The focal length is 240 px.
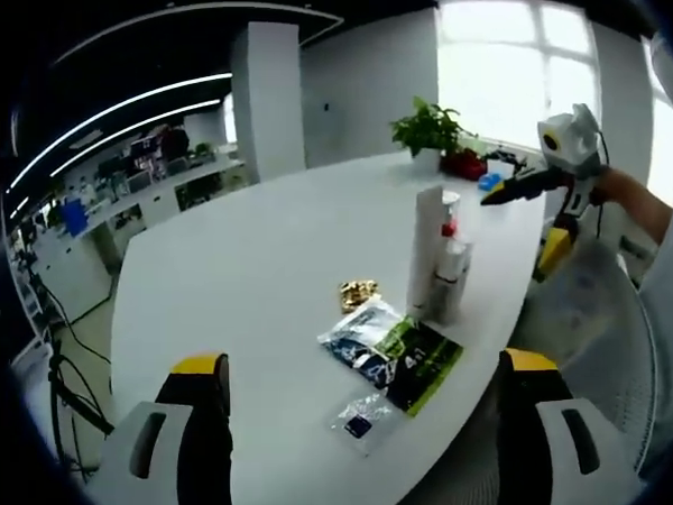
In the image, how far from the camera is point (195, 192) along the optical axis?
2.710 metres

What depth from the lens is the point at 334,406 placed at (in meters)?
0.219

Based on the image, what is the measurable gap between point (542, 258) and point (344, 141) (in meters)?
3.161

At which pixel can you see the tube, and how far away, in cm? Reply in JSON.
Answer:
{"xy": [426, 247], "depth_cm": 24.7}

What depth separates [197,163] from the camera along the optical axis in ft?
9.242

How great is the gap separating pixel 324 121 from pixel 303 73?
0.922 metres

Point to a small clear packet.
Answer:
(359, 419)

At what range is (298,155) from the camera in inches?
114.57

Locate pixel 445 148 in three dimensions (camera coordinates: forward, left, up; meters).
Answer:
(0.960, -0.507, 0.494)

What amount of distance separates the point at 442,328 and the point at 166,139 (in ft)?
14.047

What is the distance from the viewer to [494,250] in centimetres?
44.0

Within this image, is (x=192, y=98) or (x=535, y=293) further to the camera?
(x=192, y=98)

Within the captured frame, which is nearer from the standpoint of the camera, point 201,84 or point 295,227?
point 295,227

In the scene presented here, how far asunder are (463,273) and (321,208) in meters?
0.529

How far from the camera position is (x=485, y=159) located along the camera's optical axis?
41.01 inches

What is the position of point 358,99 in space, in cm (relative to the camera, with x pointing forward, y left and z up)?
(251.4, -23.5, 190.7)

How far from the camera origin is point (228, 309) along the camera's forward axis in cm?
36.7

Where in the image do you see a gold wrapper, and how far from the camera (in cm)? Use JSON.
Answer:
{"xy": [357, 293], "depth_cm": 37.4}

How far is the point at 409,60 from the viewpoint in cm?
186.2

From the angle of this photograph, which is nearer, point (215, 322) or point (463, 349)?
point (463, 349)

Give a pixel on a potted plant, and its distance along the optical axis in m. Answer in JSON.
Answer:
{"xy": [427, 125], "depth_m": 0.943}
